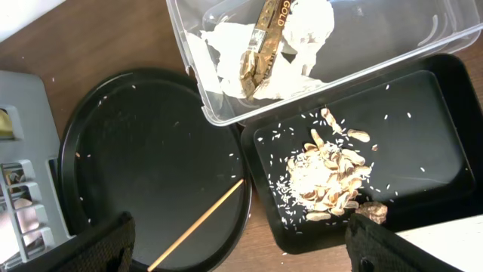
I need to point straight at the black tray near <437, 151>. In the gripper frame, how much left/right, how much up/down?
right: 250 mm, then down: 75 mm
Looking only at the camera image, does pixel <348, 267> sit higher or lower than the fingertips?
lower
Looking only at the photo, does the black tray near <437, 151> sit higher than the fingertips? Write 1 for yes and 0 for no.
1
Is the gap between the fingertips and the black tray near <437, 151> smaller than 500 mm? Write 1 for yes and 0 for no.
1
